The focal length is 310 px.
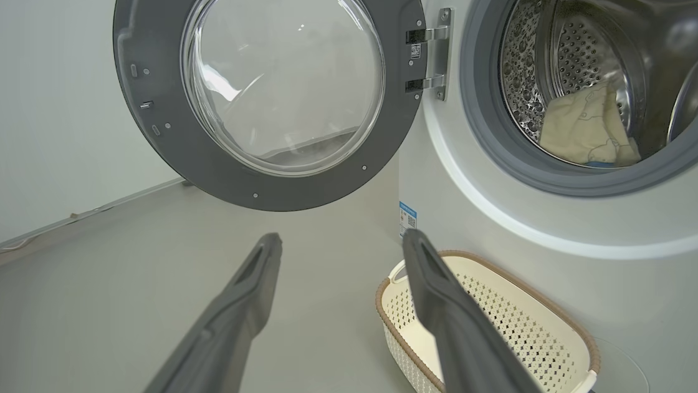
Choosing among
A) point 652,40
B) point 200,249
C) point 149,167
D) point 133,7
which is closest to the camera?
point 133,7

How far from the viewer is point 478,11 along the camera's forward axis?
42.8cm

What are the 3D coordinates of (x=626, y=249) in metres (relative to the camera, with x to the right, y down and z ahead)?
(0.331, 0.063, 0.364)

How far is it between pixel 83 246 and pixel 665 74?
147.0 cm

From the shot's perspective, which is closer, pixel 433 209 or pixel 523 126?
pixel 523 126

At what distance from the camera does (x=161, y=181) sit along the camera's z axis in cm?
116.4

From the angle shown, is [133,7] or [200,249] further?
[200,249]

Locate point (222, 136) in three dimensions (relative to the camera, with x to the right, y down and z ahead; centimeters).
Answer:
(-18.0, -8.5, 43.8)

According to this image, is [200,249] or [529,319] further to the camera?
[200,249]

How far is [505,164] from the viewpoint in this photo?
1.567 feet

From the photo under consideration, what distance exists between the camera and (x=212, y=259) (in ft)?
2.712

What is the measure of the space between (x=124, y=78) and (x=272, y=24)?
0.667 feet

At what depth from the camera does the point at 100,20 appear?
2.807 ft

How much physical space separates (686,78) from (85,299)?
131.6cm

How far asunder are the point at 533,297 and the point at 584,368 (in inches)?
4.46

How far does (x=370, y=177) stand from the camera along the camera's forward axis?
579 millimetres

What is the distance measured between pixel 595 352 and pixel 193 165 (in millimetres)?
617

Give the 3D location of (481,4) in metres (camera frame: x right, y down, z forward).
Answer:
(0.181, -0.261, 0.420)

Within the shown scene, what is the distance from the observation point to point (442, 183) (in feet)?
1.951

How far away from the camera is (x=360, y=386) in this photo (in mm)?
515

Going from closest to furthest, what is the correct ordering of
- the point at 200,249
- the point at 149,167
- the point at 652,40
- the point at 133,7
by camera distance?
the point at 133,7
the point at 652,40
the point at 200,249
the point at 149,167

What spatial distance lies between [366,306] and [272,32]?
53.5 centimetres

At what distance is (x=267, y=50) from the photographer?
1.320ft
